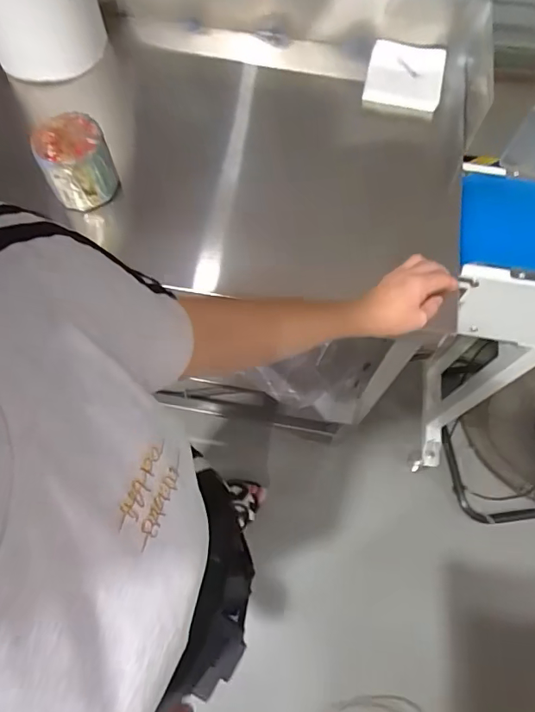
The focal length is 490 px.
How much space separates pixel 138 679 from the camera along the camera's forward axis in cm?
29.3

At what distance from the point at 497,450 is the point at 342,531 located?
494mm

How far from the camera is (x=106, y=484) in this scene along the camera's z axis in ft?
0.867

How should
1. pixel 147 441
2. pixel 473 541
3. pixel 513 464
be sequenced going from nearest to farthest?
1. pixel 147 441
2. pixel 513 464
3. pixel 473 541

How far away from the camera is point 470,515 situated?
4.620 ft

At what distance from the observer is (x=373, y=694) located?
1.254m

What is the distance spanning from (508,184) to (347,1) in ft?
1.265

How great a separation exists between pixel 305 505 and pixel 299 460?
133 millimetres

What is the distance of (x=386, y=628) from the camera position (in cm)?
133.5

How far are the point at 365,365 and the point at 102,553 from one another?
33.92 inches

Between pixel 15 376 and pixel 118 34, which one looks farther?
pixel 118 34

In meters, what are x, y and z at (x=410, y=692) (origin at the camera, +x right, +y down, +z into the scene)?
(0.364, 0.858, 1.244)

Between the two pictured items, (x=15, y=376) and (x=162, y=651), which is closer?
(x=15, y=376)

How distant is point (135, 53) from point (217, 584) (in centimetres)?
81.5

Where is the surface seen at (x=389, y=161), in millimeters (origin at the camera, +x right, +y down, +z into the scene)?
(216, -344, 865)

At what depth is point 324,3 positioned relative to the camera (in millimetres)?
779

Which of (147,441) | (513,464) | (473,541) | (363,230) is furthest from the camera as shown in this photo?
(473,541)

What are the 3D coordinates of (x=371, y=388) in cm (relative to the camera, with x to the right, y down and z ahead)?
(21.3, 6.6, 99.9)

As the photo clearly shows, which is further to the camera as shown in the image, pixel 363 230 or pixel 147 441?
pixel 363 230

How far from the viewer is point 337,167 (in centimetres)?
90.2

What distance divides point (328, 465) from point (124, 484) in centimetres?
125.0

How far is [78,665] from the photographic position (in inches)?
9.98

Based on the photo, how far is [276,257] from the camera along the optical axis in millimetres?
1185
